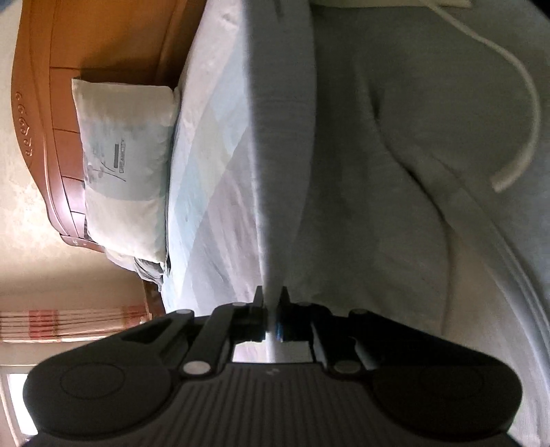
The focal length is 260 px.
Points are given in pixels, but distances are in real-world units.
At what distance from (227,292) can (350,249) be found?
26.2 cm

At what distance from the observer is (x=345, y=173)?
175mm

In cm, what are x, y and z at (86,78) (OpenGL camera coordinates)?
(-54.9, 45.5, -49.8)

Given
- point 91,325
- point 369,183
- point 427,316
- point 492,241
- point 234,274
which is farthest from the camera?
point 91,325

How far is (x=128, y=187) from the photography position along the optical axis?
2.110 ft

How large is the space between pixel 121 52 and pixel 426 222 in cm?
78.3

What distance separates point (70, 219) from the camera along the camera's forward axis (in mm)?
1024

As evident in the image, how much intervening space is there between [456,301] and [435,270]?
0.92 inches

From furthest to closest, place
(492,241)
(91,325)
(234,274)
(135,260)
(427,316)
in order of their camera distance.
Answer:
1. (91,325)
2. (135,260)
3. (234,274)
4. (427,316)
5. (492,241)

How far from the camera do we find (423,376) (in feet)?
0.168

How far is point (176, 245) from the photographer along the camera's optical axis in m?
0.710

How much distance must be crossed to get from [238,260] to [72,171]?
91.4 cm

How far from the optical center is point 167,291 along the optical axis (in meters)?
1.016

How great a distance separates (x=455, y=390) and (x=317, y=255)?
0.509 feet

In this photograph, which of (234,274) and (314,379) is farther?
(234,274)

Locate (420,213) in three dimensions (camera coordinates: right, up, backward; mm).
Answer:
(85, 12, -130)

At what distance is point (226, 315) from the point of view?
9.3 cm

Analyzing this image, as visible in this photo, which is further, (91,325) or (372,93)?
(91,325)

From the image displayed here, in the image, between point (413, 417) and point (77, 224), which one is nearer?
point (413, 417)

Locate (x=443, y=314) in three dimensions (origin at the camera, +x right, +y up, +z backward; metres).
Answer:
(0.101, -0.048, -0.122)

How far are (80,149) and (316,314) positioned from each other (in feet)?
3.263

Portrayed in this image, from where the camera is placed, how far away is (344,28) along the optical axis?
146 millimetres

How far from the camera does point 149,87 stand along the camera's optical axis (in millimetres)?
527
